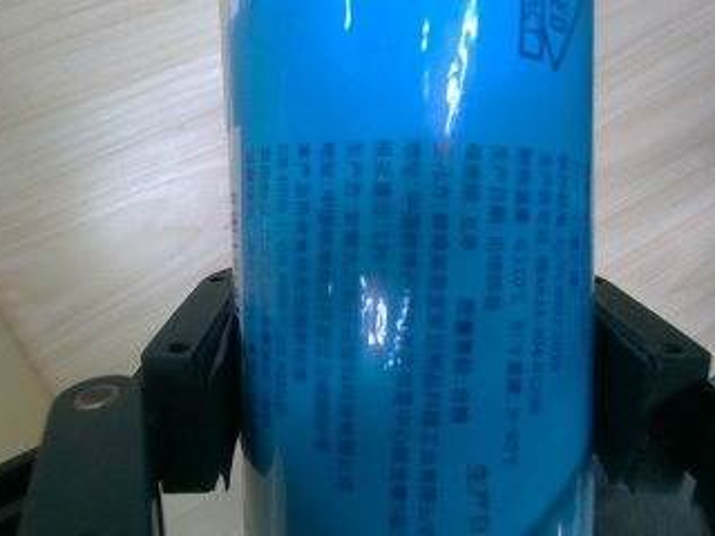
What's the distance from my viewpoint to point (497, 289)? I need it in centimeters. Its depth is about 6.5 centimeters.
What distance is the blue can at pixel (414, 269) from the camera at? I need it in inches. Somewhere near 2.5 inches.
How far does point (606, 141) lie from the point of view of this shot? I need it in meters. 0.307 meters or so.
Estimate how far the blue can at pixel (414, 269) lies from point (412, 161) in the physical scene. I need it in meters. That's roughly 0.014 meters.
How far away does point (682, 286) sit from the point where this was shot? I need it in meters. That's 0.326 meters.
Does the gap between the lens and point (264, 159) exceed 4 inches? nope
